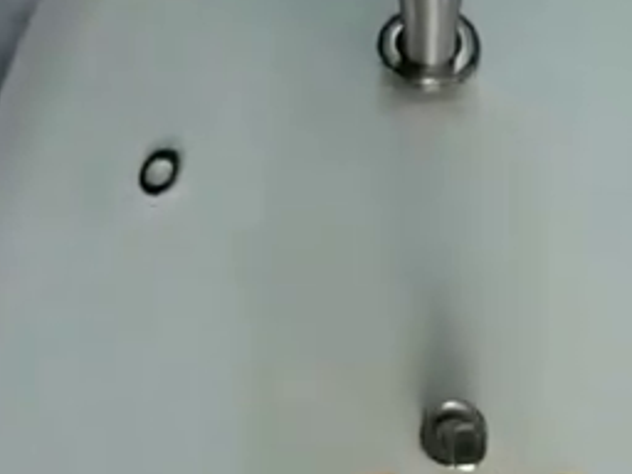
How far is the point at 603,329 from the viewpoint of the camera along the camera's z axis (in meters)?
0.146

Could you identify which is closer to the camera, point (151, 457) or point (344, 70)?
point (151, 457)

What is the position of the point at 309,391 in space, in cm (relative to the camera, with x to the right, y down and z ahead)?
(-0.3, 4.8, 16.1)

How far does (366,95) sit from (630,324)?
0.124 metres

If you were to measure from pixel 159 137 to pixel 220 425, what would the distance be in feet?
0.372

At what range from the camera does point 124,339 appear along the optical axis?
0.181m

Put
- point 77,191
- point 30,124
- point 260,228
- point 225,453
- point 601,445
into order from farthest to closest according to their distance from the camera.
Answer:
point 30,124 > point 77,191 > point 260,228 > point 225,453 > point 601,445

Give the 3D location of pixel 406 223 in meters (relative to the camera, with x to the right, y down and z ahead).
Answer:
(0.030, -0.005, 0.171)

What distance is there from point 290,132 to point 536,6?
0.115 metres

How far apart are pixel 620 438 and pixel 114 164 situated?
213mm

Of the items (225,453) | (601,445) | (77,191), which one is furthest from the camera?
(77,191)

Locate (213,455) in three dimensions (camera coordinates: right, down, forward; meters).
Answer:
(-0.037, 0.070, 0.161)

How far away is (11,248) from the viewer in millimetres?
208

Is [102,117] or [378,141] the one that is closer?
[378,141]

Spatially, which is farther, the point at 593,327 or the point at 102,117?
the point at 102,117

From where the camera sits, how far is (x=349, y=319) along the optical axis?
16.5 cm

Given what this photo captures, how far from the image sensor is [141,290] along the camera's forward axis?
0.185 metres

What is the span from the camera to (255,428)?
0.161 metres

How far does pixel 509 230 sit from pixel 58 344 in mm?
174

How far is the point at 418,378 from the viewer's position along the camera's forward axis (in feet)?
0.507

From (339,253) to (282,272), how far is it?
0.020 meters

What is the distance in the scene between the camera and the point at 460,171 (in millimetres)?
173

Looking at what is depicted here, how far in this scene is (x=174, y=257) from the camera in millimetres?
186
